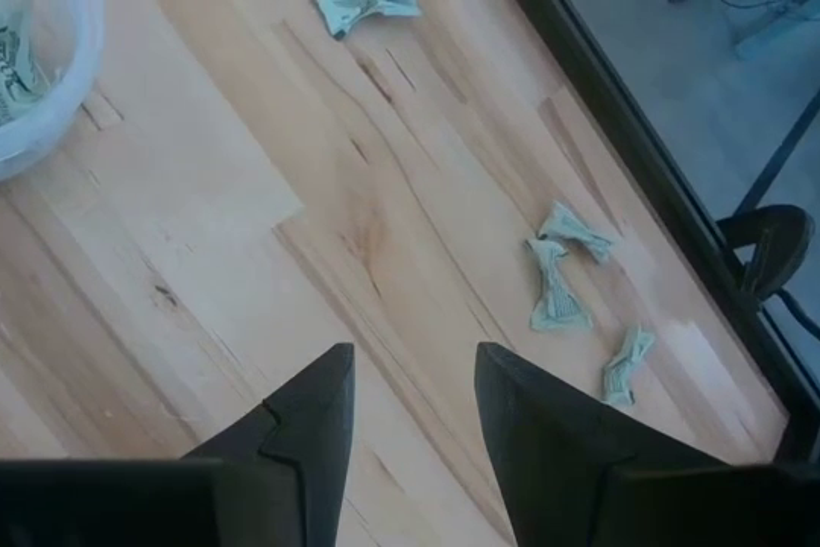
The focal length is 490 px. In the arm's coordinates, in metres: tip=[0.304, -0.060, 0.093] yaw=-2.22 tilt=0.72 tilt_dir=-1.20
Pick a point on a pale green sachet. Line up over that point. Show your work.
Pale green sachet: at (561, 312)
Spot straight below the gripper: (284, 376)
Offset right in the picture: about 0.154 m
Offset up in the picture: about 0.037 m
Picture right, in the arm's axes = (cos(yaw), sin(yaw)) = (cos(-2.22), sin(-2.22)) = (-0.605, -0.797)
Picture up, in the arm's axes = (-sin(yaw), cos(yaw)) = (0.797, -0.605)
Move = offset right * picture right + offset up * picture up = 0.154 * (-0.605, -0.797) + 0.037 * (0.797, -0.605) = (-0.064, -0.145) m
New position = tip + move = (0.304, -0.060) + (-0.064, -0.145) = (0.240, -0.205) m
Length of the move = sqrt((-0.064)^2 + (-0.145)^2) = 0.158 m
Lined up already (within 0.02 m)? 0.158 >= 0.02, so no
